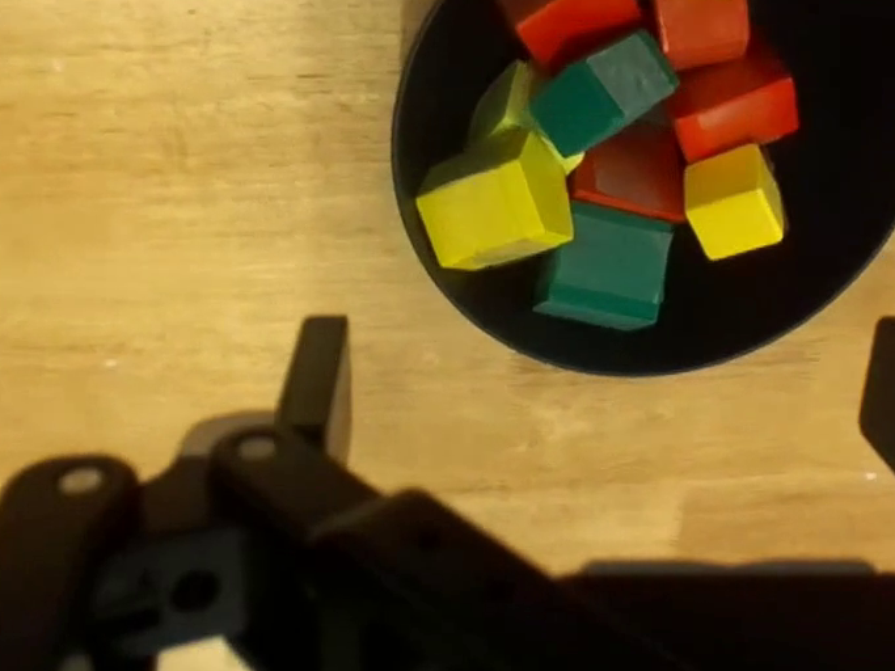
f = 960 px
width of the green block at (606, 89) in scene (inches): 1
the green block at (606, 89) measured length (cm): 5
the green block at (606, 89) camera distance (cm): 30
